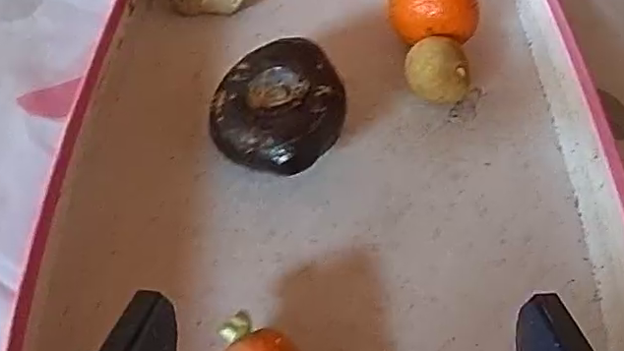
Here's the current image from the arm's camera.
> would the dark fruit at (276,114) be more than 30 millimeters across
yes
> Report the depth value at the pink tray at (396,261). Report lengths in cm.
19.8 centimeters
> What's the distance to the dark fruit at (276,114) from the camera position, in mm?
196 millimeters
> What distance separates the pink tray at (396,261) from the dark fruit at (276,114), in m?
0.062 meters
